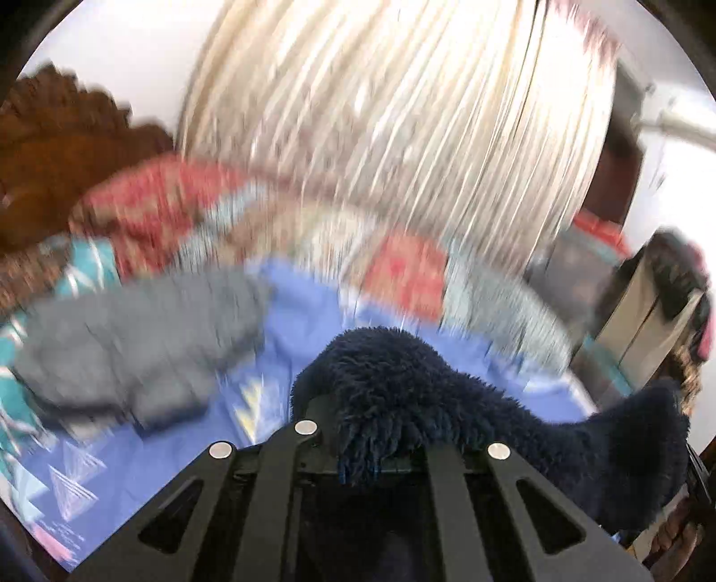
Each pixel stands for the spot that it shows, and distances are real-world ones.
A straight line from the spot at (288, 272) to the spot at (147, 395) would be 446 millimeters long.
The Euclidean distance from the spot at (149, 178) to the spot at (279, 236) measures 448 millimeters.
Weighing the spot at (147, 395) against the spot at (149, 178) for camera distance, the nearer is the spot at (147, 395).
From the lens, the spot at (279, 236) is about 695 millimeters away.
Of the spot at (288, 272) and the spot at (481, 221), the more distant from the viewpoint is the spot at (481, 221).
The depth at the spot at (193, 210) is 621 millimeters.
